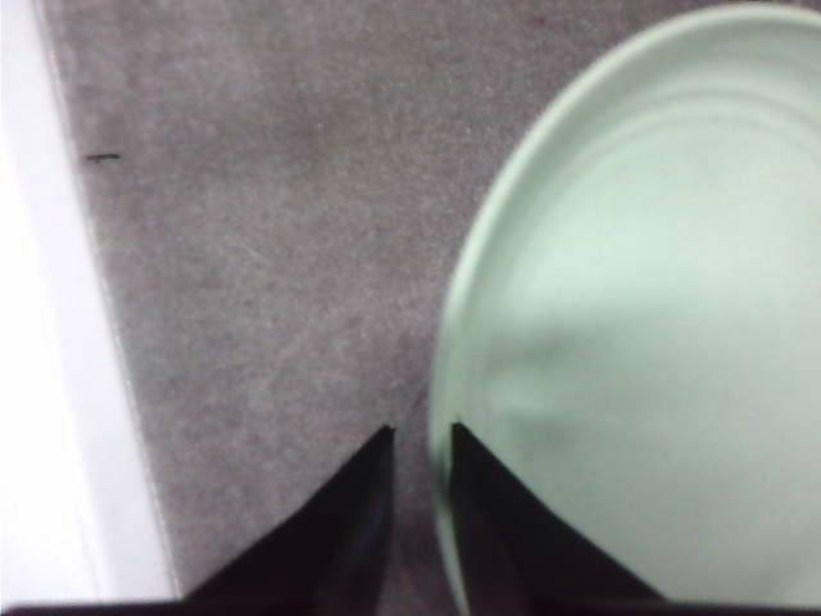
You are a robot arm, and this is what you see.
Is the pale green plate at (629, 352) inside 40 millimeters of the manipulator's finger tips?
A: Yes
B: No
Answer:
B
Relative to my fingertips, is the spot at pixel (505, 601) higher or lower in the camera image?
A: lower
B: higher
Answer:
A
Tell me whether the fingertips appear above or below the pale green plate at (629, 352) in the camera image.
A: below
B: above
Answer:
A
